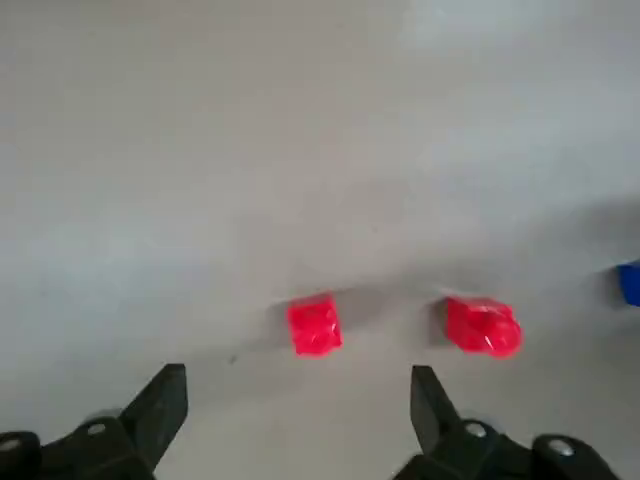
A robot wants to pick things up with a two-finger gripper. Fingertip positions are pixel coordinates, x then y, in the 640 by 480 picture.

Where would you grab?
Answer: [[474, 374], [480, 275]]

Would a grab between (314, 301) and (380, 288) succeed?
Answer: No

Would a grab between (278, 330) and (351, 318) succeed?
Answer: Yes

